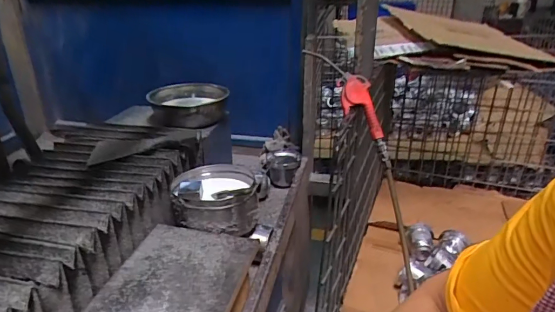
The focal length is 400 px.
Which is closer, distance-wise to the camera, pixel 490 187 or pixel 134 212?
pixel 134 212

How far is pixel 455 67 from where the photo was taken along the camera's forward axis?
3.312 feet

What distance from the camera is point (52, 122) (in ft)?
4.194

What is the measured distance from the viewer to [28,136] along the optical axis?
928 millimetres

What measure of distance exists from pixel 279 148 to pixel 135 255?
1.927ft

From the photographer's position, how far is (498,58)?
104.2 cm

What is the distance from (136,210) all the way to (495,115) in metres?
1.358

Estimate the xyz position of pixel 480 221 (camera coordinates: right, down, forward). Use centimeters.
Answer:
(67.7, 21.9, 133.9)

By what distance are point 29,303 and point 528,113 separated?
1.613 metres

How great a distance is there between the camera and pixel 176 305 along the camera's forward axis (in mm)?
536

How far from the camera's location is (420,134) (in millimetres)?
1728

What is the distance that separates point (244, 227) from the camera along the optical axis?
0.702m

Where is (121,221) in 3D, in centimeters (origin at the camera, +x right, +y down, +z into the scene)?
(-23.4, 9.9, 60.5)

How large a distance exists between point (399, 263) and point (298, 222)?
1.090 feet

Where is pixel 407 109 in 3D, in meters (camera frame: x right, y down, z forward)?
(0.565, -0.202, 1.742)

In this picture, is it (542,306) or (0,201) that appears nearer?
(542,306)

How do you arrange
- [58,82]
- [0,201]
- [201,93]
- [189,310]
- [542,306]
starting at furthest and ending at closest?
[58,82]
[201,93]
[0,201]
[189,310]
[542,306]

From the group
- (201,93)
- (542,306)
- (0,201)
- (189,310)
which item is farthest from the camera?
(201,93)

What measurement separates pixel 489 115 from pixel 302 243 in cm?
89.8

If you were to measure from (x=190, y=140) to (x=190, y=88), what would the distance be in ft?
0.841

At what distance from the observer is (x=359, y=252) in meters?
1.168

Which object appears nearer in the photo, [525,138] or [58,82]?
[58,82]

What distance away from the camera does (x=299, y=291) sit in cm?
109.6
